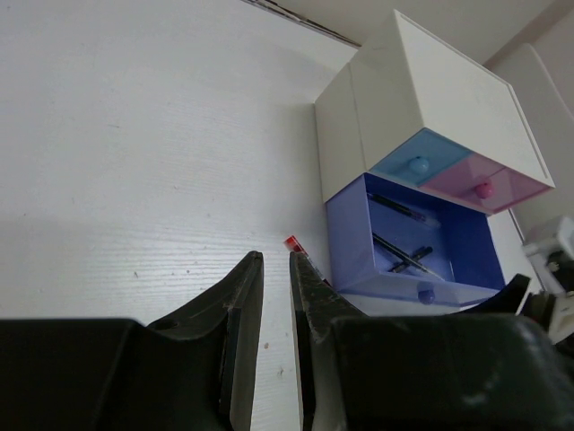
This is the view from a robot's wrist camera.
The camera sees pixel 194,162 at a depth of 363 millimeters.
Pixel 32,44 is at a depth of 328 millimeters.
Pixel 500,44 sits 748 millimeters from the camera.
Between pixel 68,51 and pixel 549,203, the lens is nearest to pixel 68,51.
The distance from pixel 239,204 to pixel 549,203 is 653 millimeters.
